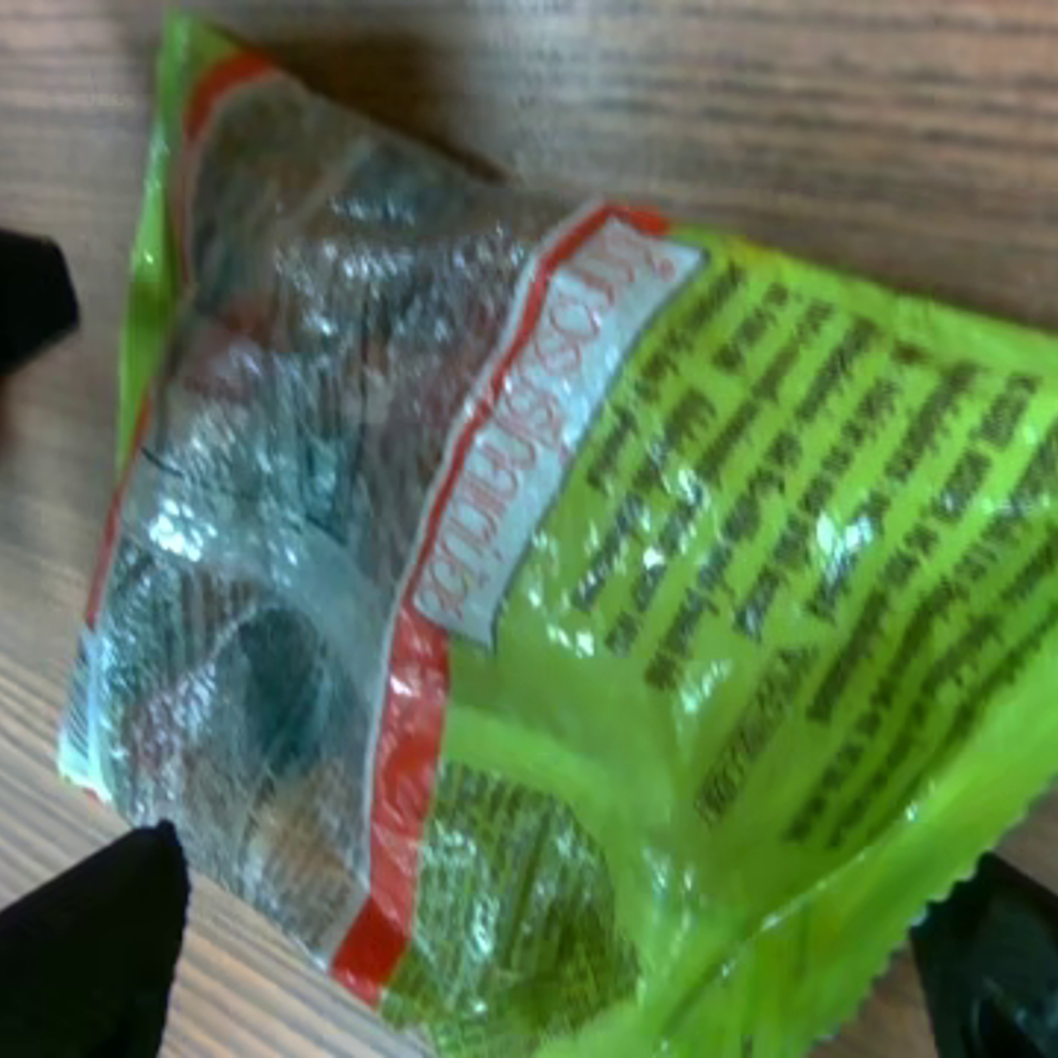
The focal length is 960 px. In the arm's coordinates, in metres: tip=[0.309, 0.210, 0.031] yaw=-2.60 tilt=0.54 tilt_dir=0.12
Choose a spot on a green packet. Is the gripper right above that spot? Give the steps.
Green packet: at (665, 559)
Going straight down, the gripper lands at: (582, 840)
Error right in the picture ≈ 0.007 m
Error up in the picture ≈ 0.032 m
Picture right, in the arm's axes = (cos(yaw), sin(yaw)) = (cos(-2.60), sin(-2.60)) = (-0.857, -0.516)
Picture up, in the arm's axes = (-sin(yaw), cos(yaw)) = (0.516, -0.857)
Move = error right × picture right + error up × picture up = 0.007 × (-0.857, -0.516) + 0.032 × (0.516, -0.857) = (0.011, -0.031) m
Target = tip + move = (0.309, 0.210) + (0.011, -0.031) = (0.320, 0.179) m
Distance to move = √(0.011² + (-0.031)²) = 0.033 m
Lined up (within 0.02 m)? 0.033 ≥ 0.02, so no
